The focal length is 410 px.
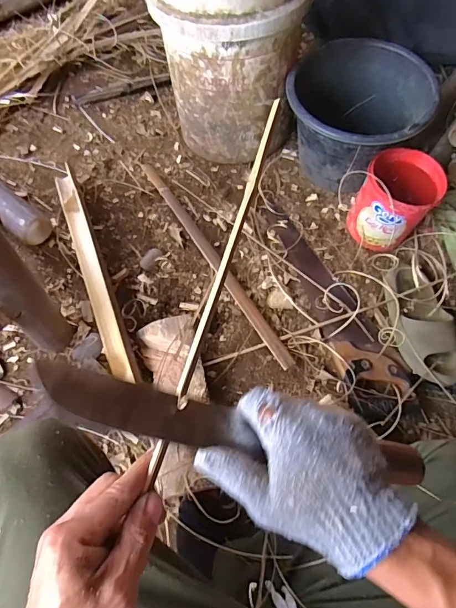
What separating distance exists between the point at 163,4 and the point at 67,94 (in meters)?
0.47

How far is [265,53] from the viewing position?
750 mm

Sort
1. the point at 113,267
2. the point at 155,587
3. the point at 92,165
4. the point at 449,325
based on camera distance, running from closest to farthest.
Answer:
the point at 155,587 → the point at 449,325 → the point at 113,267 → the point at 92,165

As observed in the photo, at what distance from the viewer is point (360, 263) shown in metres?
0.85

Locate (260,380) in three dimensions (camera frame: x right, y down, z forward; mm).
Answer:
(59, 138, 747)

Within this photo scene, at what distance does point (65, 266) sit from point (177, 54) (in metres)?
0.46

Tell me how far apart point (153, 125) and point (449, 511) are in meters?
0.99

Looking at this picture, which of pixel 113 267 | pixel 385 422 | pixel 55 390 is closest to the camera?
pixel 55 390

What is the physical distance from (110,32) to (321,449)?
3.889 feet

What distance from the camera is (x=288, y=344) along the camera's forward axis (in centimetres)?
76.3

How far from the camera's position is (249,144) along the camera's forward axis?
2.981 ft

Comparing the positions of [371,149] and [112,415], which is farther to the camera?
[371,149]

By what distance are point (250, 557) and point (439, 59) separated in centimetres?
118.4

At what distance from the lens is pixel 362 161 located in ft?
2.64

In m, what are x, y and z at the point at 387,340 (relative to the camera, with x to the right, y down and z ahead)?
(0.292, 0.067, 0.752)

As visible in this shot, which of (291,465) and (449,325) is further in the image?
(449,325)

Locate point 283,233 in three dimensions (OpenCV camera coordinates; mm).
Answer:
(117, -149, 877)

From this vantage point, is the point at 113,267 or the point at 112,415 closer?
the point at 112,415

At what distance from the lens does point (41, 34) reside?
1.03 m

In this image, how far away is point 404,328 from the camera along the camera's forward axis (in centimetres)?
75.8

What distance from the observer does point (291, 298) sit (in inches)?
31.86

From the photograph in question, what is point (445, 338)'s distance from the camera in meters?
0.73

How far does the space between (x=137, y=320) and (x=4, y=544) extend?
472 mm
